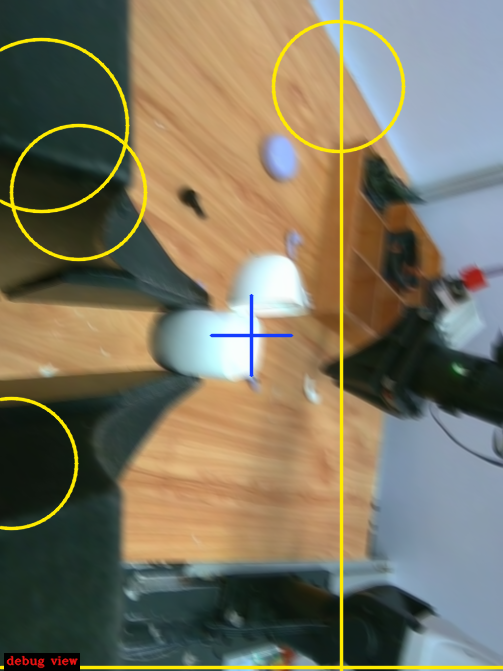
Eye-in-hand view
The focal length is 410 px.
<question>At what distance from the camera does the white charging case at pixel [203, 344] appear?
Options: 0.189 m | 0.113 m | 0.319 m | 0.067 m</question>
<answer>0.113 m</answer>
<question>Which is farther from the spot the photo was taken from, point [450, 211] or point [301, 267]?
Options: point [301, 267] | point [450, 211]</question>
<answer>point [450, 211]</answer>
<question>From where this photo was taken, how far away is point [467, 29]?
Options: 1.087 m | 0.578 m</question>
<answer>0.578 m</answer>
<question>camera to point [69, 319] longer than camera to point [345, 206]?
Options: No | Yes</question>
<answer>No</answer>
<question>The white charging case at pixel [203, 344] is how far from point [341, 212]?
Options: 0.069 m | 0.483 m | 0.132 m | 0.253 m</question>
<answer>0.483 m</answer>
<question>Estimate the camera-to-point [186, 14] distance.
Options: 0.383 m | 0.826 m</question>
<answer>0.383 m</answer>
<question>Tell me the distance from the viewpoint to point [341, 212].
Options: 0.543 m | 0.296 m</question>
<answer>0.543 m</answer>
